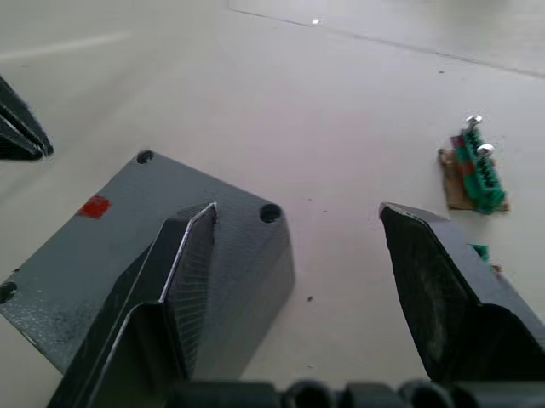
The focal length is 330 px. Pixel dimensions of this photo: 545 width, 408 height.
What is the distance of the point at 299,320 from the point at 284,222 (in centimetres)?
4.8

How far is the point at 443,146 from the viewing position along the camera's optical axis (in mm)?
183

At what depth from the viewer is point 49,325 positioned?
99mm

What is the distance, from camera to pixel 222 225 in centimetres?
11.1

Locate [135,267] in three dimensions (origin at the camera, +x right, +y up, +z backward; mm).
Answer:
(-28, -14, -69)

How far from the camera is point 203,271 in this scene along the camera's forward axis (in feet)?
0.30

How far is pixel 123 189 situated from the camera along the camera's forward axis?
129mm

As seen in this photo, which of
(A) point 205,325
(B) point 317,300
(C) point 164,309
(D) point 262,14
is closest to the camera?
(C) point 164,309

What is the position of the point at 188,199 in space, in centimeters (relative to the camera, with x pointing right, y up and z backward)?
(-3.0, 0.1, -12.0)

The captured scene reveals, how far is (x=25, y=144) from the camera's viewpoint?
142 millimetres

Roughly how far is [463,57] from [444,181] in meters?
0.12

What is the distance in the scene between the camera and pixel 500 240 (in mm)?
145

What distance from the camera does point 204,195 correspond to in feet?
0.40

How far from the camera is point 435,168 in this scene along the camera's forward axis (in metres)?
0.17

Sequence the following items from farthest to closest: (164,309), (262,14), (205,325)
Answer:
(262,14) > (205,325) > (164,309)

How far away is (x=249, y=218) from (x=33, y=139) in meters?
0.11

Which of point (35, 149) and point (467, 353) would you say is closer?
point (467, 353)

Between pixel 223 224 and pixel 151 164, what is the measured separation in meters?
0.05

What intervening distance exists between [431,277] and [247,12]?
0.33 meters

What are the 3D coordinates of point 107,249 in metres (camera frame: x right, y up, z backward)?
(-0.055, -0.016, -0.112)

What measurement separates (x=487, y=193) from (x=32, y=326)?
0.605ft

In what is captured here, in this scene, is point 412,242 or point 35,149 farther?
point 35,149

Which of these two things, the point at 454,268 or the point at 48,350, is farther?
the point at 48,350
